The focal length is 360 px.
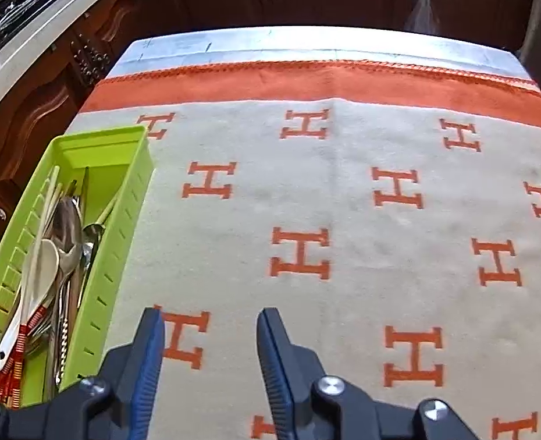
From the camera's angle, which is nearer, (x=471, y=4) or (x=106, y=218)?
(x=106, y=218)

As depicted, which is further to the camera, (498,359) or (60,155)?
(60,155)

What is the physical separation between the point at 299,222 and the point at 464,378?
0.181 m

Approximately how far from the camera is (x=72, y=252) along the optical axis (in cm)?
25.6

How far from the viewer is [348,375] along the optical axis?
22.2cm

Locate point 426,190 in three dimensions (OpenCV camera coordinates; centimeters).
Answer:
(14.4, -2.7, 30.4)

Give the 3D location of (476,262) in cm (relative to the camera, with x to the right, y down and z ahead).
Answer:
(17.3, 3.3, 26.0)

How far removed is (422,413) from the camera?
2.73 inches

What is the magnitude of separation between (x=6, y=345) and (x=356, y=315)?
0.912 feet

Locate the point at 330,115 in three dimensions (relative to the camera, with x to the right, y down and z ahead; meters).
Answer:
(0.065, -0.110, 0.364)

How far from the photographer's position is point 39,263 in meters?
0.256

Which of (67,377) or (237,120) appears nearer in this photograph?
(67,377)

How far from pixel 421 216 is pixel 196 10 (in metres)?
0.895

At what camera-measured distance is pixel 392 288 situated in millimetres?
255

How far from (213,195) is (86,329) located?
6.30 inches

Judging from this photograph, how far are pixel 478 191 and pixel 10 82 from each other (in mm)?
606

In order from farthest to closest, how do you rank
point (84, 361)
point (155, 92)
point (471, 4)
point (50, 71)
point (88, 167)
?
point (471, 4) > point (50, 71) > point (155, 92) > point (88, 167) > point (84, 361)

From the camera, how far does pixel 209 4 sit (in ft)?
2.819

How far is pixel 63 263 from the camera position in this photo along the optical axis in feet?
0.837

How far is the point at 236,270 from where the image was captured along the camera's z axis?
0.897ft

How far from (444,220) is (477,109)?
0.184m

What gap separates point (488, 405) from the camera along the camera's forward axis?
0.640 feet

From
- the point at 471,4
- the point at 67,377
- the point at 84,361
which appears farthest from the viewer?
the point at 471,4
